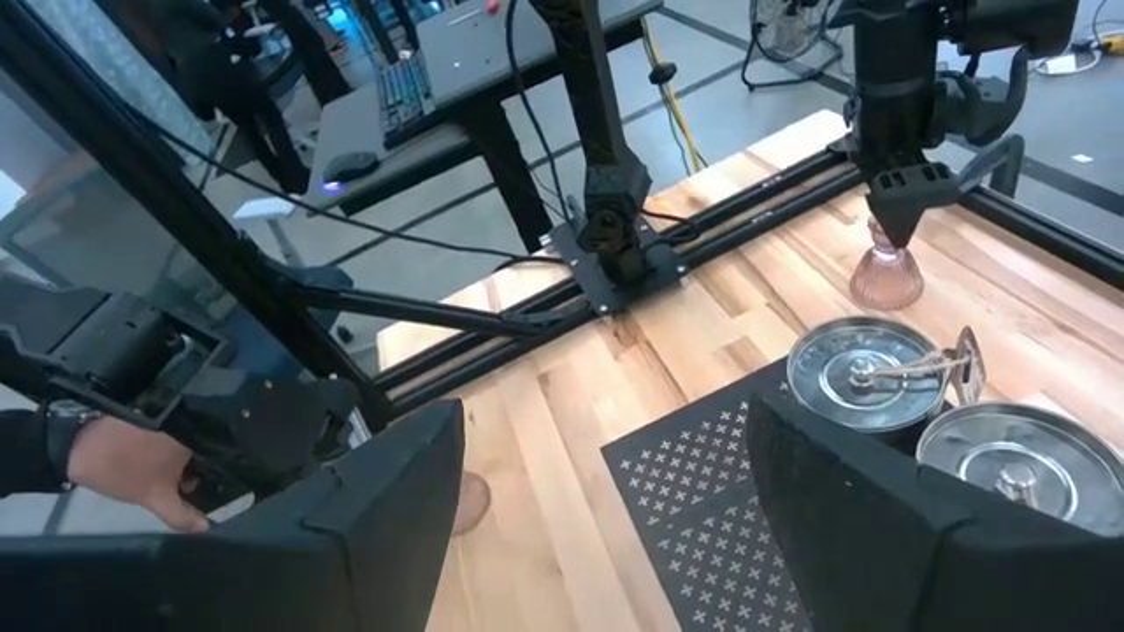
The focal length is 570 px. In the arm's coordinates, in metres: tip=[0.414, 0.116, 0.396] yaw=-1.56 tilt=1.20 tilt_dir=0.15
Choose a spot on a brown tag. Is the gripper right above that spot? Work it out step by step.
Brown tag: pixel (970, 374)
Spot straight below the gripper: below the picture
Gap right in the picture ~ 0.142 m
Gap up in the picture ~ 0.124 m
Picture right, in the arm's axes = (cos(yaw), sin(yaw)) = (cos(-1.56), sin(-1.56)) = (0.011, -1.000)
Picture up, in the arm's axes = (-sin(yaw), cos(yaw)) = (1.000, 0.011)
Move = gap right * picture right + gap up * picture up = 0.142 * (0.011, -1.000) + 0.124 * (1.000, 0.011) = (0.126, -0.141) m
Goal = tip + move = (0.414, 0.116) + (0.126, -0.141) = (0.540, -0.025) m
Distance to move = sqrt(0.126**2 + (-0.141)**2) = 0.189 m
Lined up (within 0.02 m)? 0.189 >= 0.02, so no
